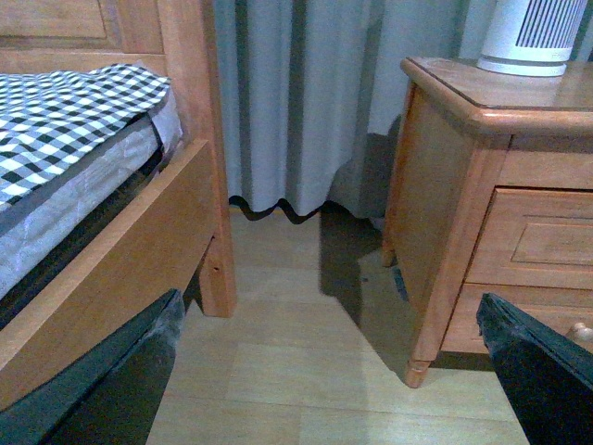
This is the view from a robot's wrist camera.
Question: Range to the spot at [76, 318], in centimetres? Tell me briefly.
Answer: Measured from the camera, the spot at [76, 318] is 26.8 centimetres away.

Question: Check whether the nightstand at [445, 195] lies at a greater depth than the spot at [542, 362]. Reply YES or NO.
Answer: YES.

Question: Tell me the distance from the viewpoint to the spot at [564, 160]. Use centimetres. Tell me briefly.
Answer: The distance between the lens and the spot at [564, 160] is 40.1 centimetres.

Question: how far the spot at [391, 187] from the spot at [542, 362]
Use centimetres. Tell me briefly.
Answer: A string stretched from the spot at [391, 187] to the spot at [542, 362] would measure 71.3 centimetres.

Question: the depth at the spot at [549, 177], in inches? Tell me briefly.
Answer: Relative to the camera, the spot at [549, 177] sits at a depth of 16.2 inches.

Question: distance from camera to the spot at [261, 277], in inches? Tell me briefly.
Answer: From the lens, the spot at [261, 277] is about 35.0 inches away.

